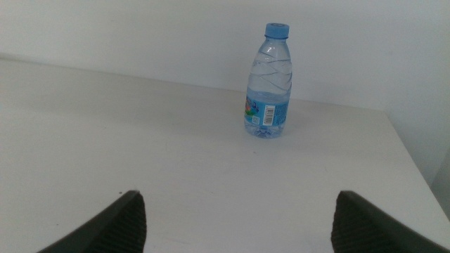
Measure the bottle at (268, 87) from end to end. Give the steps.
Physical size: about 16.8 cm
Edge pixels: (260, 137), (279, 24)
Size in pixels = sqrt((279 - 260)^2 + (137 - 24)^2) = 115 px
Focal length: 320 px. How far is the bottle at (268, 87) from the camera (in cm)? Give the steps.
Depth = focal length * physical size / size in pixels = 320 * 16.8 / 115 = 46.7 cm
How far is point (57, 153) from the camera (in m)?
0.42
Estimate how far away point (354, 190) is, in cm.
40.1
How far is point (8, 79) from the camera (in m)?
0.61
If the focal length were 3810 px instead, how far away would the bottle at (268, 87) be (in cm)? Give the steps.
Depth = focal length * physical size / size in pixels = 3810 * 16.8 / 115 = 556.6 cm
